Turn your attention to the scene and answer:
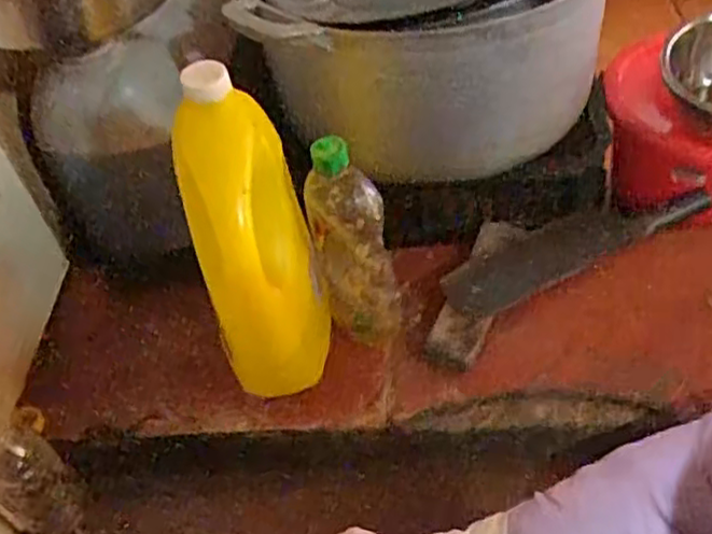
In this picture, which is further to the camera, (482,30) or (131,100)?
(131,100)

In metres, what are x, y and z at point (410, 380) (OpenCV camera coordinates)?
(0.056, 0.116, 0.789)

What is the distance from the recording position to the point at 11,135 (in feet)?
2.969

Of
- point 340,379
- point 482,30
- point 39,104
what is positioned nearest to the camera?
point 482,30

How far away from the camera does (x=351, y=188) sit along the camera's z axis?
0.681 meters

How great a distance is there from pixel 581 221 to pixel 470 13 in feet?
0.986

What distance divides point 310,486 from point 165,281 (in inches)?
12.31

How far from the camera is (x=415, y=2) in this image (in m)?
1.028

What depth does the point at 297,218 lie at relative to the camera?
73.4 cm

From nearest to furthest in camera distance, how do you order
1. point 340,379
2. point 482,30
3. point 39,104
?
point 482,30 → point 340,379 → point 39,104

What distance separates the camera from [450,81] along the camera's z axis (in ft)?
2.518

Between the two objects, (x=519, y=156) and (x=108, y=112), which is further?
(x=519, y=156)

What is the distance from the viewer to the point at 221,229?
0.660m

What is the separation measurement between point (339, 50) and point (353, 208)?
16.3 cm

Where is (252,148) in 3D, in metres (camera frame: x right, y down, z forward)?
(-0.090, -0.104, 0.682)

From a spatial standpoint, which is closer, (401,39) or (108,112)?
(401,39)

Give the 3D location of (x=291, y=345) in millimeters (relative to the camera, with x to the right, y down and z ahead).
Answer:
(-59, 72, 717)

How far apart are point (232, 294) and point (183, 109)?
163mm

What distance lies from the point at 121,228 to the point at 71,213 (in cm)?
7.5

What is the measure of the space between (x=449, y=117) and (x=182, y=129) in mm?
320

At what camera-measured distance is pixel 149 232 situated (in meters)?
0.928

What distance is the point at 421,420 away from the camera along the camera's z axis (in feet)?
2.548

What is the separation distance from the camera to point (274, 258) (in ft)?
2.270
